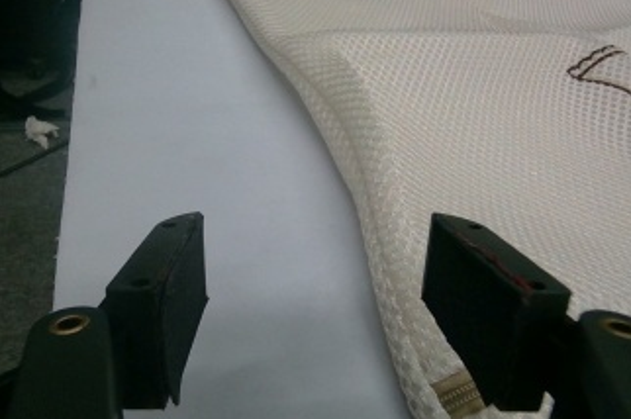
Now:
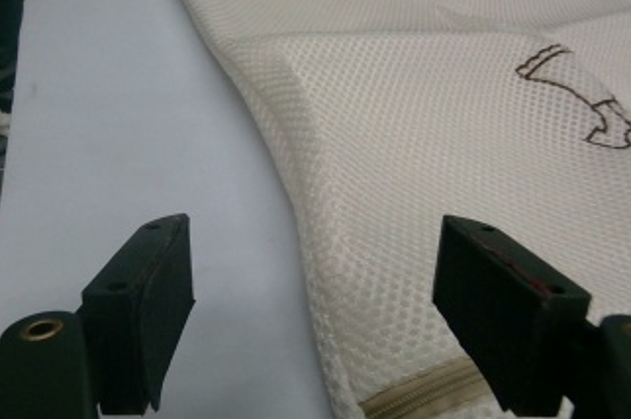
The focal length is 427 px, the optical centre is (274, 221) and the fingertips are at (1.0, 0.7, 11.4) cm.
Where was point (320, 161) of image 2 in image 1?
[383, 148]
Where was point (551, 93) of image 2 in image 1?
[606, 93]
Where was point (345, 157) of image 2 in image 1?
[403, 148]
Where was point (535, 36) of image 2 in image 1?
[587, 37]
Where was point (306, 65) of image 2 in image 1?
[361, 60]
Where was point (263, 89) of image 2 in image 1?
[319, 82]
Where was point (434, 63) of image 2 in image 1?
[485, 62]
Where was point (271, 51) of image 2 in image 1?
[326, 46]
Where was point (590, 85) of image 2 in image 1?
out of view
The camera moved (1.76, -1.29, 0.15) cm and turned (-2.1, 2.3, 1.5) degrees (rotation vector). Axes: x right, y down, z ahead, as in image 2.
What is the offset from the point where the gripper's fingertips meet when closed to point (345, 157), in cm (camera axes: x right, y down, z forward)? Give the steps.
Match in image 1: (403, 148)
Lens distortion: small
With the camera's turn undone = (403, 148) rotated by (2.1, -2.3, -1.5) degrees = (383, 130)
Parallax in x = 383 − 345 = 38 px
Pixels from centre = 383 − 274 = 109 px
Depth = (focal length × move right − pixels from centre × move ahead) / parallax = (427 × 1.76 − 109 × 0.15) / 38 = (751.52 − 16.35) / 38 = 735.17 / 38 = 19.3 cm
Right of the camera = (x − centre x) × depth / focal length = (345 − 274) × 19.3 / 427 = 3.2 cm
Down from the camera = (y − centre y) × depth / focal length = (157 − 221) × 19.3 / 427 = -2.9 cm
Offset = (right, down, depth) − fingertips = (3.2, -2.9, 19.3) − (1.0, 0.7, 11.4) = (2.2, -3.6, 7.9) cm
Would the fingertips close on that exact spot? no
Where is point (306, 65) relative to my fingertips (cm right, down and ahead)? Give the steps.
Match in image 1: (361, 60)
Lens distortion: small
With the camera's turn undone = (361, 60) rotated by (2.1, -2.3, -1.5) degrees = (340, 41)
Parallax in x = 340 − 306 = 34 px
Pixels from centre = 340 − 274 = 66 px
Depth = (focal length × move right − pixels from centre × move ahead) / parallax = (427 × 1.76 − 66 × 0.15) / 34 = (751.52 − 9.9) / 34 = 741.62 / 34 = 21.8 cm
Right of the camera = (x − centre x) × depth / focal length = (306 − 274) × 21.8 / 427 = 1.6 cm
Down from the camera = (y − centre y) × depth / focal length = (65 − 221) × 21.8 / 427 = -8.0 cm
Offset = (right, down, depth) − fingertips = (1.6, -8.0, 21.8) − (1.0, 0.7, 11.4) = (0.6, -8.7, 10.4) cm
Would the fingertips close on that exact spot? no
